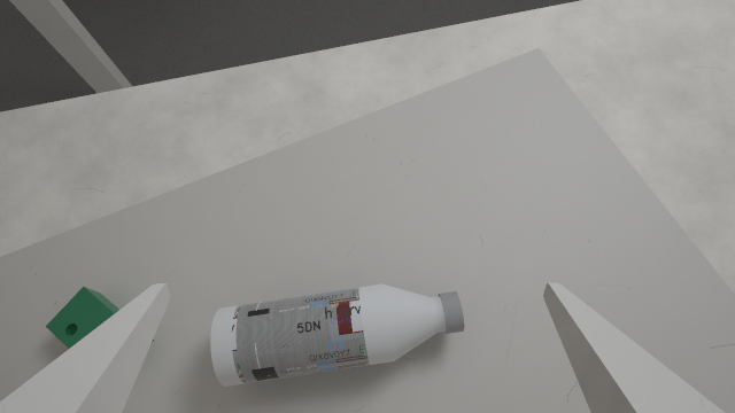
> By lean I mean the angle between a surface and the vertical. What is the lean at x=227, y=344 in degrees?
81
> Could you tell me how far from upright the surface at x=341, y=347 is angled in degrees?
54
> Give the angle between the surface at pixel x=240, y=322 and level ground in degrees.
20
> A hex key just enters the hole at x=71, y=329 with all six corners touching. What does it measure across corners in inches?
0.4
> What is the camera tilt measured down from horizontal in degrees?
65
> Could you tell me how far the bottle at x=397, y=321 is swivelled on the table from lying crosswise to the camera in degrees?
8
